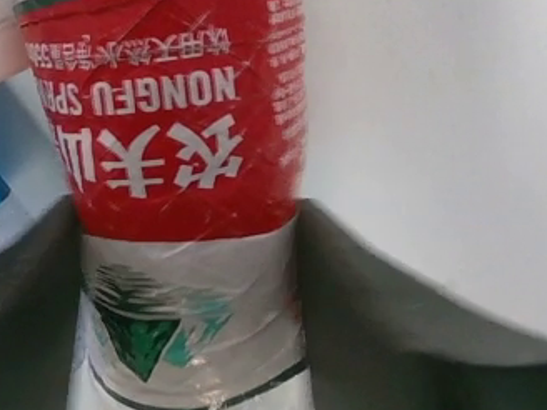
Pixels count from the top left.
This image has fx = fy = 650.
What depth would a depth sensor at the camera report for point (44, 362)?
8.0 centimeters.

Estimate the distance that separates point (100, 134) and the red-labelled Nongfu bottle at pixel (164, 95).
1.4 centimeters.

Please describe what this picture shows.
The picture shows an upside-down Nongfu Spring water bottle with a red and white label between two dark gripper fingers, against a pale background.

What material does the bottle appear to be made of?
The bottle appears to be made of plastic.

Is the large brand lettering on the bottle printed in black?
No, the large brand lettering on the bottle is white rather than black.

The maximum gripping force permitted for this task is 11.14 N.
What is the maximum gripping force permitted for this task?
The maximum permitted gripping force is 11.14 N.

